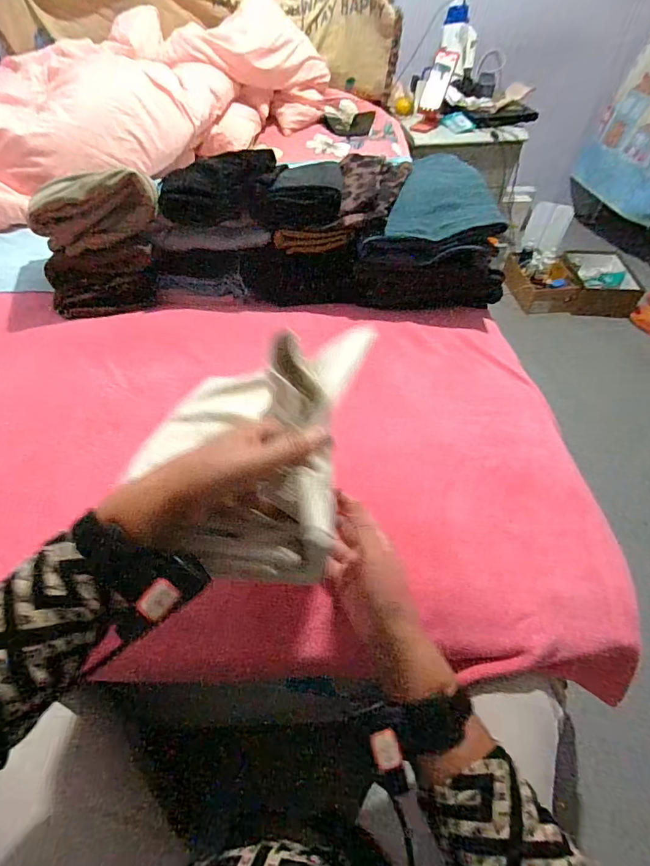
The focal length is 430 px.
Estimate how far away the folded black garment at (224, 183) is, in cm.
84.9
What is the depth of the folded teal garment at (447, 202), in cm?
80.8
